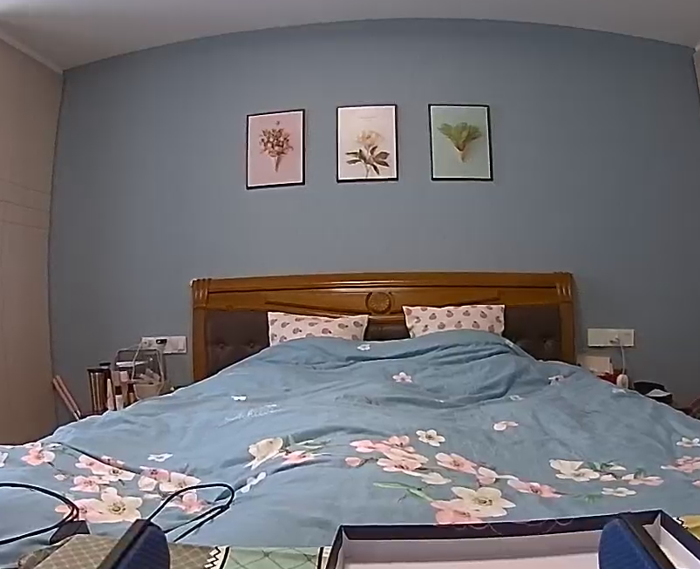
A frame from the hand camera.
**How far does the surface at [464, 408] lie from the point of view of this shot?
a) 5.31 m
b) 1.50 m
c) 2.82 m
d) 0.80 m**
b

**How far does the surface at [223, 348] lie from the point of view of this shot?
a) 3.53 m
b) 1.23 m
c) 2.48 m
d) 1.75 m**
c

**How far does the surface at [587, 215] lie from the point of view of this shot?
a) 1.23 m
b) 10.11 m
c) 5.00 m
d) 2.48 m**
d

